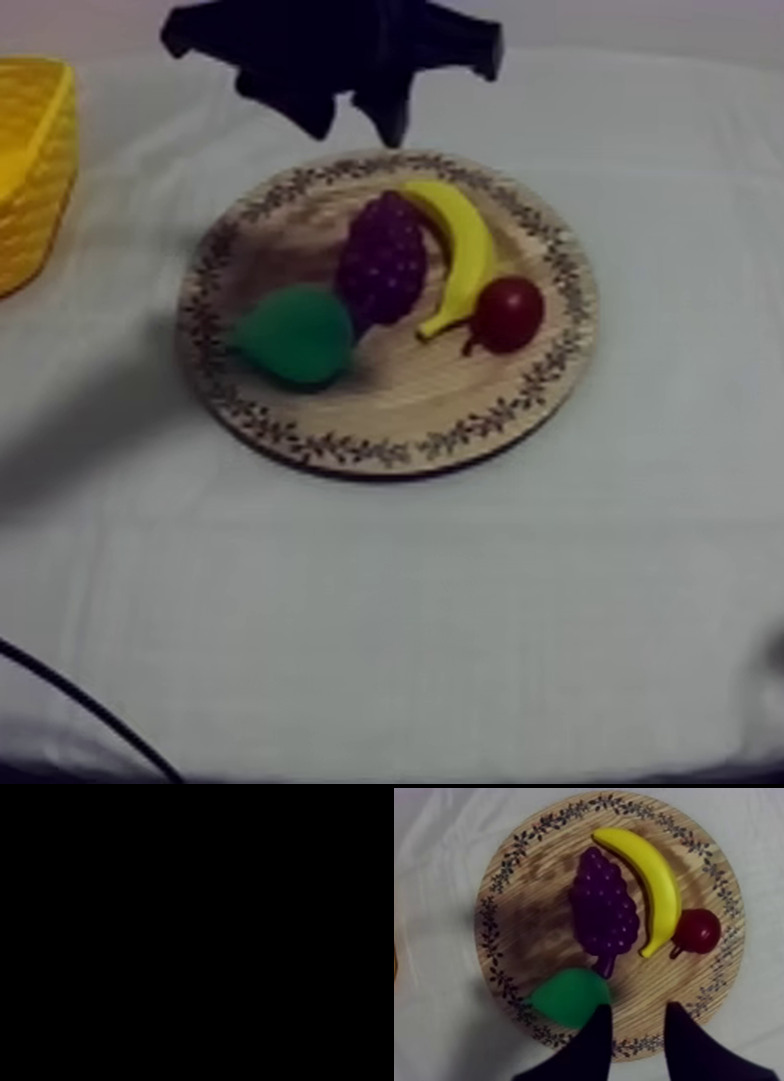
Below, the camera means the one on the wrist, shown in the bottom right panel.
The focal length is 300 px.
Input: Measured side to side, is the grapes located at column 603, row 908 larger than 3.3 cm?
Output: Yes.
Input: The grapes located at column 603, row 908: how long?
Output: close to 11.0 cm
Input: How far apart, point to point, are the grapes located at column 603, row 908 and the pear located at column 569, row 998?
Output: About 9.9 cm.
